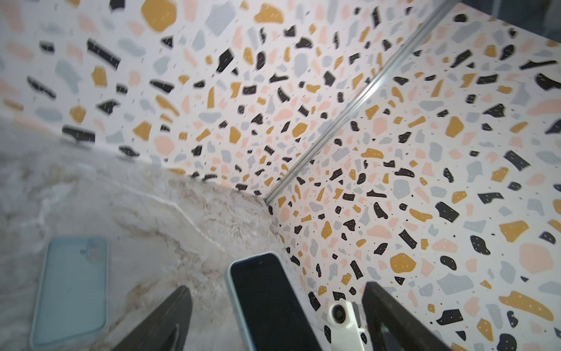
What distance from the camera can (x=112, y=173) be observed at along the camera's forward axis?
469 mm

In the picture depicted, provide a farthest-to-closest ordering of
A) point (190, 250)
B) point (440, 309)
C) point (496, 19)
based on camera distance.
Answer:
point (496, 19)
point (440, 309)
point (190, 250)

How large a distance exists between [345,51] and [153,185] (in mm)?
675

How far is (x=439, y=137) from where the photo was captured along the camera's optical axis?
0.610m

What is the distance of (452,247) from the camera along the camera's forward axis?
0.541 meters

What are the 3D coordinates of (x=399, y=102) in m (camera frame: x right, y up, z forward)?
(0.431, 0.266, 0.694)

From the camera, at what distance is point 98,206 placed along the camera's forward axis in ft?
1.311

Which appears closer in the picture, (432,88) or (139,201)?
(139,201)

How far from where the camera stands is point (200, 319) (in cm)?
38.7

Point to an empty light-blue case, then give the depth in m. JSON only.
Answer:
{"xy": [71, 289], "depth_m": 0.293}

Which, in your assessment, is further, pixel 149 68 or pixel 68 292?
pixel 149 68

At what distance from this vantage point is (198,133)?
1.937 feet

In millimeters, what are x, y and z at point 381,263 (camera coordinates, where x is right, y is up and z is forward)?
(335, -244, 633)

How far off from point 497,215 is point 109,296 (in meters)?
0.865

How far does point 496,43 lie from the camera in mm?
565

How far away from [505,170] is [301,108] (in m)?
0.580

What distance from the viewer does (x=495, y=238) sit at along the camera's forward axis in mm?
497

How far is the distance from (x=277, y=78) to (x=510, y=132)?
2.112 ft
